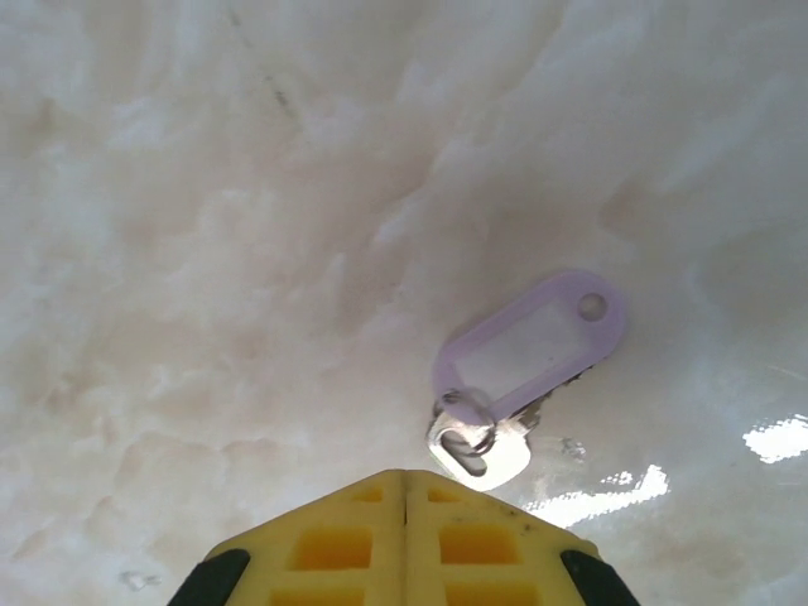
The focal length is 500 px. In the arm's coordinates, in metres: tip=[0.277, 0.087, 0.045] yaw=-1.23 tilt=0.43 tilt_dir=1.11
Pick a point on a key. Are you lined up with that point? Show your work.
Key: at (486, 457)
Spot straight below the gripper: (450, 423)
Error right in the picture ≈ 0.010 m
Error up in the picture ≈ -0.008 m
Picture right, in the arm's axes = (cos(yaw), sin(yaw)) = (cos(-1.23), sin(-1.23)) = (0.334, -0.942)
Picture up, in the arm's axes = (-sin(yaw), cos(yaw)) = (0.942, 0.334)
Move = error right × picture right + error up × picture up = 0.010 × (0.334, -0.942) + (-0.008) × (0.942, 0.334) = (-0.004, -0.012) m
New position = tip + move = (0.277, 0.087) + (-0.004, -0.012) = (0.273, 0.075) m
Distance to move = √((-0.004)² + (-0.012)²) = 0.013 m
Lined up (within 0.02 m)? 0.013 < 0.02, so yes
